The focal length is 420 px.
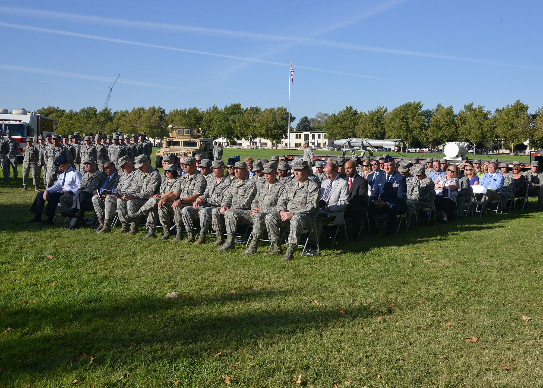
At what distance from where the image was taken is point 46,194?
374 inches

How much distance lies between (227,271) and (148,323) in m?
1.97

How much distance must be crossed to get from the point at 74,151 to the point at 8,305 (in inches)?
532

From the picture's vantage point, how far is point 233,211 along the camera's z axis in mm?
7523

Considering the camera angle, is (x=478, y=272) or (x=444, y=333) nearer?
(x=444, y=333)

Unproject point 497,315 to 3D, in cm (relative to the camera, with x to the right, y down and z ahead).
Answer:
(248, 134, 460)

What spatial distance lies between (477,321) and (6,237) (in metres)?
7.94

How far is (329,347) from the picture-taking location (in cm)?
383

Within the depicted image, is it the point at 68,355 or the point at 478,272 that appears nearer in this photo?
the point at 68,355

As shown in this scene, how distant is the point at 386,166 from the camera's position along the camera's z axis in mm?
9445

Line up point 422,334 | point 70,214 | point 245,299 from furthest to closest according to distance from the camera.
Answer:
point 70,214 → point 245,299 → point 422,334

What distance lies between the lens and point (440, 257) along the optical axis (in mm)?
7043

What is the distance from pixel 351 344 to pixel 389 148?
77553 mm

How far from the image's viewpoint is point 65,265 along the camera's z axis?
625cm

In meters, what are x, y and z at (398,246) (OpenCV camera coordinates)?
(2.41, 0.99, 7.91)

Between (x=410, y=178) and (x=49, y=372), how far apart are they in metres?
8.69

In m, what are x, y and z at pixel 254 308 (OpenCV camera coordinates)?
(-0.19, 1.29, 4.71)

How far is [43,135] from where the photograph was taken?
17594 millimetres

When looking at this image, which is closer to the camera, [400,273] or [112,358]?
[112,358]

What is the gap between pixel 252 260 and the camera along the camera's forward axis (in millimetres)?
6742

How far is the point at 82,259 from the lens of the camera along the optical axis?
6.57 metres

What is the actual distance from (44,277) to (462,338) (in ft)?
17.0

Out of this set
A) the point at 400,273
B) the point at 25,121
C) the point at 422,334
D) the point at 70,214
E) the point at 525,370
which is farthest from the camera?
the point at 25,121
